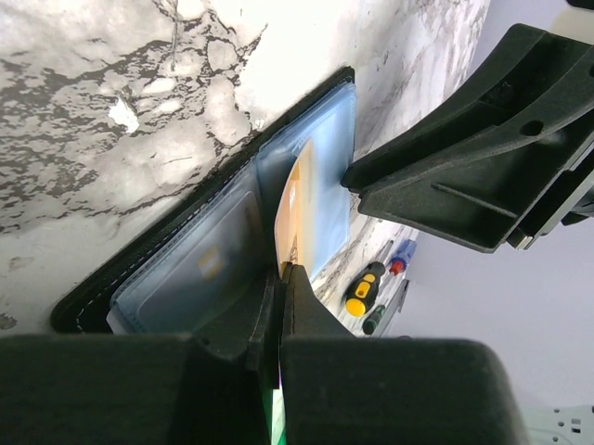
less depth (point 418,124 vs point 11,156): point 11,156
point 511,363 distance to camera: 75.4 centimeters
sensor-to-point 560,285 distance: 66.1 centimeters
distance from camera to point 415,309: 83.4 centimeters
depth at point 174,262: 10.6 centimeters
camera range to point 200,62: 9.6 centimeters
